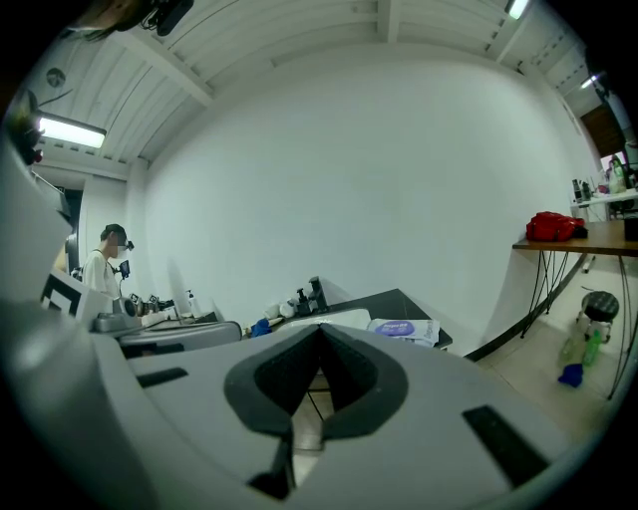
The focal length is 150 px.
Out of the point at (416, 316) and the wet wipes pack @ (401, 330), which one is the farther away?
A. the point at (416, 316)
B. the wet wipes pack @ (401, 330)
A. the point at (416, 316)
How far away does the point at (257, 208) sit from the point where this was shot?
A. 0.405 meters
B. 0.865 meters
C. 1.849 meters
D. 3.950 meters
B. 0.865 meters
Estimate how far from the lens the point at (202, 146) is.
A. 1.918 meters
B. 0.477 meters
C. 3.849 meters
D. 0.956 meters
D. 0.956 meters
